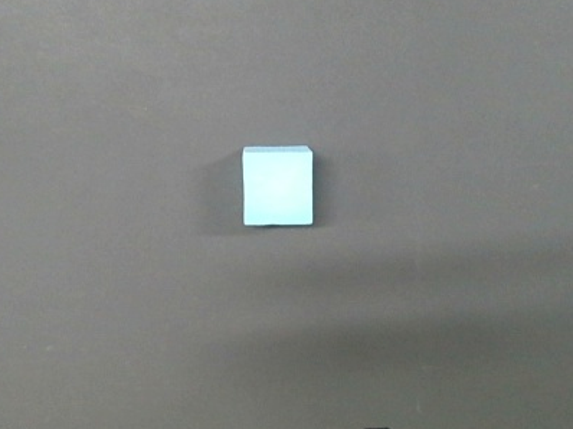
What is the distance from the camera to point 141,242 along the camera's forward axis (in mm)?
533

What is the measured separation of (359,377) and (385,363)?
3.0cm

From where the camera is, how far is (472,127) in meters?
0.53

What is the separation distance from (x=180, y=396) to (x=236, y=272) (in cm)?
14.7

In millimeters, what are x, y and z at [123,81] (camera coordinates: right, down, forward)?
(-149, -121, 505)

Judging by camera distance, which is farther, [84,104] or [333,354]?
[333,354]

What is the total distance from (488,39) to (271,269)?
28.3cm

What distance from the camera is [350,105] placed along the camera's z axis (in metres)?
0.52

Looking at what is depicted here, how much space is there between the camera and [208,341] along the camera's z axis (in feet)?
1.82

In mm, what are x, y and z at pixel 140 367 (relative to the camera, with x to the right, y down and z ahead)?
(-151, 158, 556)

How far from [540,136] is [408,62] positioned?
0.14m

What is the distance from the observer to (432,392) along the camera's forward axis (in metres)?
0.58

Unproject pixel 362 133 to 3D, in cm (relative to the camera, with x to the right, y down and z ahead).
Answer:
(6.8, -7.4, 52.6)

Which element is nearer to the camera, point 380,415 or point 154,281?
point 154,281

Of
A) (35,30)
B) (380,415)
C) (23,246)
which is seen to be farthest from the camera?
(380,415)

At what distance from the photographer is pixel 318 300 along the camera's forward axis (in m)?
0.55

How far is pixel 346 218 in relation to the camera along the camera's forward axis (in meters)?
0.54

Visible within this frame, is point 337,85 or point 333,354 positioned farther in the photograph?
point 333,354

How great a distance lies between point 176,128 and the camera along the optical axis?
0.52 m

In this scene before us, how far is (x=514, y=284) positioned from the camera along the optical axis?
1.835 feet

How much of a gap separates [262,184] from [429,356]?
10.06 inches

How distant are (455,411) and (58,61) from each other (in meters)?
0.52

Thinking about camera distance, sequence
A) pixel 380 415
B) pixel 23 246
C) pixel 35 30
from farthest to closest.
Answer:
1. pixel 380 415
2. pixel 23 246
3. pixel 35 30
